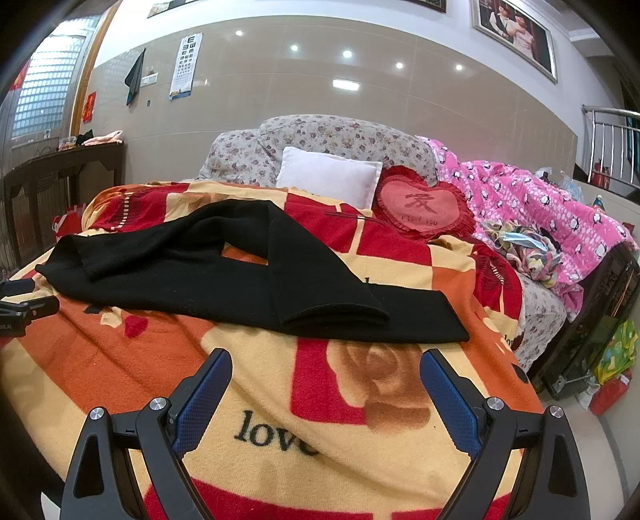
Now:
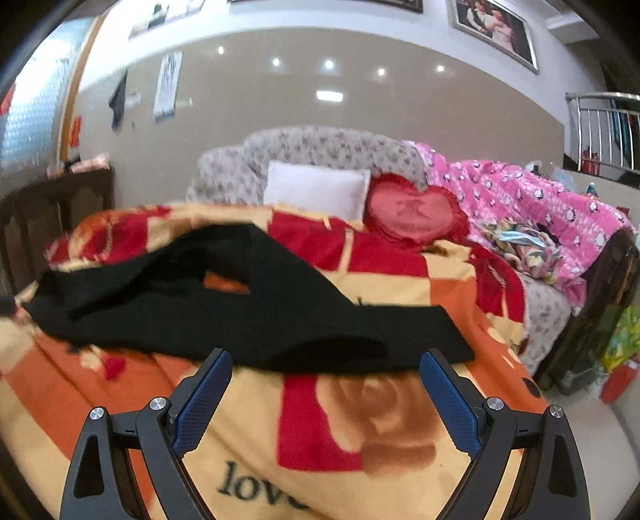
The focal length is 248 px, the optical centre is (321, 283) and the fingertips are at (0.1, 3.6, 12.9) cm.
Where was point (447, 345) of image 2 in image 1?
[445, 327]
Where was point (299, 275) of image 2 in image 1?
[313, 252]
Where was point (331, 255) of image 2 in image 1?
[343, 237]
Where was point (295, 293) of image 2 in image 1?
[309, 267]
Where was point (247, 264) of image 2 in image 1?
[265, 239]
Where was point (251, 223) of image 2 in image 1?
[269, 201]
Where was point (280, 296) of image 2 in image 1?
[296, 268]
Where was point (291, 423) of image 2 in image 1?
[303, 379]
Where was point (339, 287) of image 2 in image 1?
[349, 266]
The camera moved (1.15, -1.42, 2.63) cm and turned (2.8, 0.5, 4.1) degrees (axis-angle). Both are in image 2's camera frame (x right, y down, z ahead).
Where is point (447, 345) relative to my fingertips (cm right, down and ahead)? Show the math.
Match in image 1: (445, 327)
Lens distortion: too large to triangulate
Estimated depth ~ 22.7 cm
Right of the camera ~ 13.0 cm
Down from the camera ~ 6.4 cm
Offset = (right, down, depth) - fingertips = (13.0, 6.4, 22.7) - (0.1, 3.6, 12.9) = (12.9, 2.8, 9.8) cm
Between the fingers? no
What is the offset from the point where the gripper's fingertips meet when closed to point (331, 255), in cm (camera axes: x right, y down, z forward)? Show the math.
Match in image 1: (343, 237)
Lens distortion: small
With the camera's turn undone = (343, 237) rotated by (-2.8, -0.5, -4.1) degrees = (338, 248)
Disparity in x = 338 - 331 = 7 px, too small to triangulate
Estimated depth ~ 35.5 cm
Right of the camera = (x - centre x) * depth / focal length = (331 - 321) * 35.5 / 248 = 1.4 cm
Down from the camera = (y - centre y) * depth / focal length = (255 - 283) * 35.5 / 248 = -4.0 cm
Offset = (right, down, depth) - fingertips = (1.4, -4.0, 35.5) - (0.1, 3.6, 12.9) = (1.3, -7.6, 22.6) cm
Between the fingers? no
